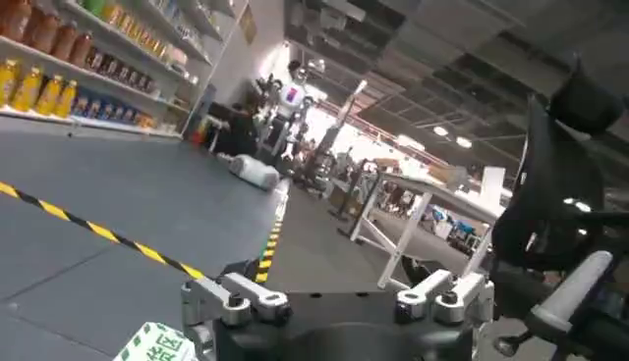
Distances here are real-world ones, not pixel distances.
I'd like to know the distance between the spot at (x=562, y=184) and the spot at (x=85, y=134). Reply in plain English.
Between the spot at (x=562, y=184) and the spot at (x=85, y=134), the distance is 3.02 meters.
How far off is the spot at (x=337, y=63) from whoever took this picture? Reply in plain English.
From the lens, the spot at (x=337, y=63) is about 6.90 meters away.
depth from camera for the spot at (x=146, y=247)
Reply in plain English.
The image puts the spot at (x=146, y=247) at a depth of 1.30 meters.
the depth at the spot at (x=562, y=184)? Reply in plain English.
The depth of the spot at (x=562, y=184) is 1.03 meters.
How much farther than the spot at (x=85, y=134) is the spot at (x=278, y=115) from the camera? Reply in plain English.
The front-to-back separation from the spot at (x=85, y=134) back to the spot at (x=278, y=115) is 2.64 meters.
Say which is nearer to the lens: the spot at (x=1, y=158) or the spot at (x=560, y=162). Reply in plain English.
Of the spot at (x=1, y=158) and the spot at (x=560, y=162), nearest the camera position is the spot at (x=560, y=162).
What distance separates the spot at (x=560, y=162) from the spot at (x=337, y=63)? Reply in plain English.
The direct distance between the spot at (x=560, y=162) and the spot at (x=337, y=63) works out to 6.38 meters.
